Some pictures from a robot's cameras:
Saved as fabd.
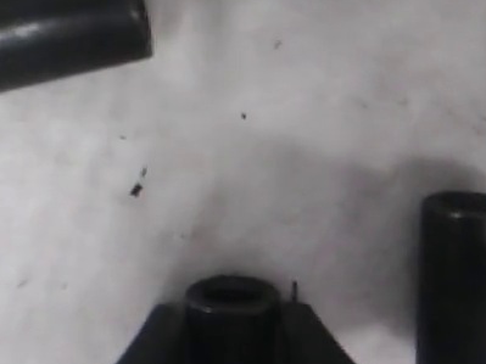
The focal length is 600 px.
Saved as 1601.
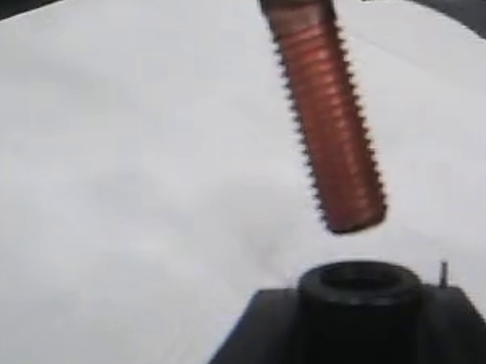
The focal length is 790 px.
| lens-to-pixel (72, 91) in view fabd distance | 11.2 centimetres |
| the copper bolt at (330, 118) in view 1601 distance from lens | 10.7 centimetres |
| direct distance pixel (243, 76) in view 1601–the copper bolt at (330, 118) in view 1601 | 52.2 centimetres |
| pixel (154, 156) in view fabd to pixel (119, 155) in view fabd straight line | 0.7 centimetres |
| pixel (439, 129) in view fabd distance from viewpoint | 11.9 centimetres |
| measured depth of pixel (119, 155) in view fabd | 11.5 centimetres |
